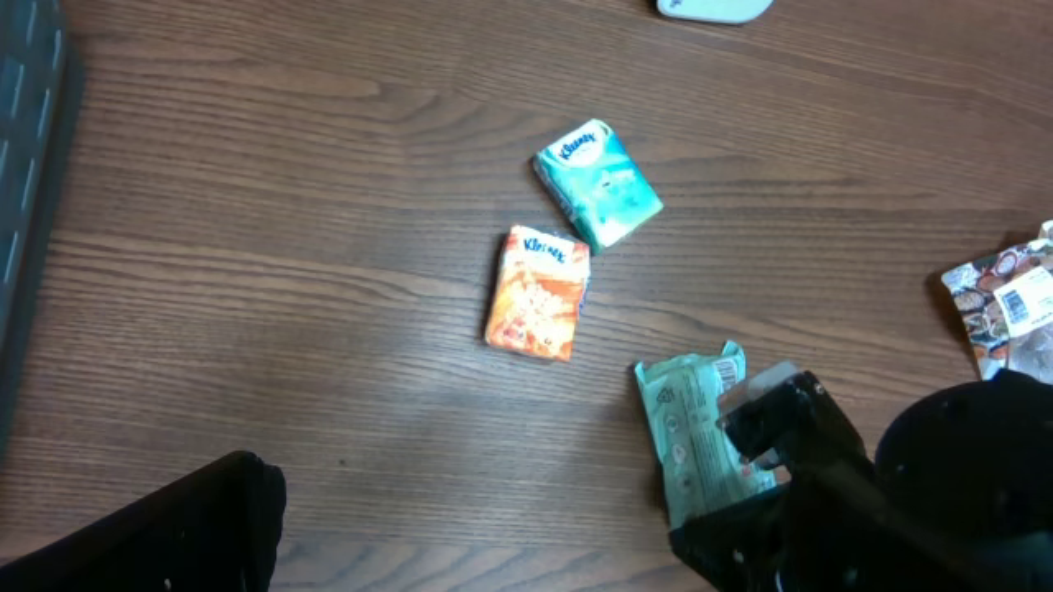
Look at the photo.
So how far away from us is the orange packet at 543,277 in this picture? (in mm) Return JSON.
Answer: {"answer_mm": 319}
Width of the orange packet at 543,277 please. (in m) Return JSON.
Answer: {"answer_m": 0.053}
